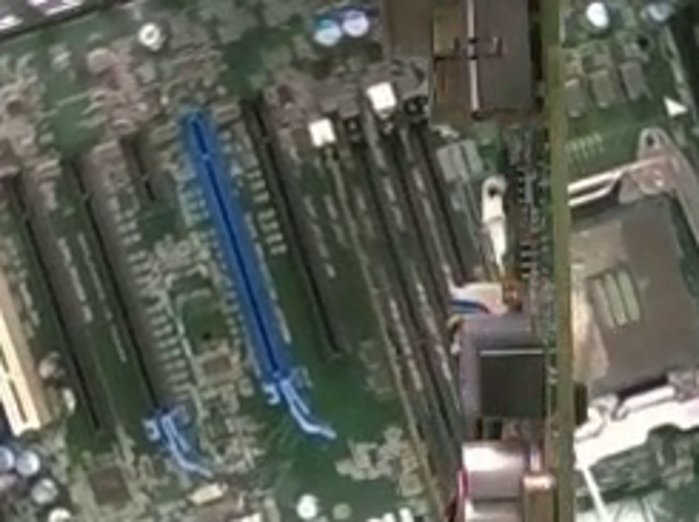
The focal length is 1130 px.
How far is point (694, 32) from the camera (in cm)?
37.2
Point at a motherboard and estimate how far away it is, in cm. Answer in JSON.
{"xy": [184, 232], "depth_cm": 37.1}
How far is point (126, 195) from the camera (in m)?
0.37
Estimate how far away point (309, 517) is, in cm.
37.9
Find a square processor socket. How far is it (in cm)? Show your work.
Position in the image: (640, 332)
Edge pixels: (603, 216), (650, 383)
Apparent size = sqrt((650 - 603)^2 + (383 - 216)^2) = 173 px
True size: about 5.9 cm
Depth = focal length * true size / apparent size = 1130 * 5.9 / 173 = 38.5 cm
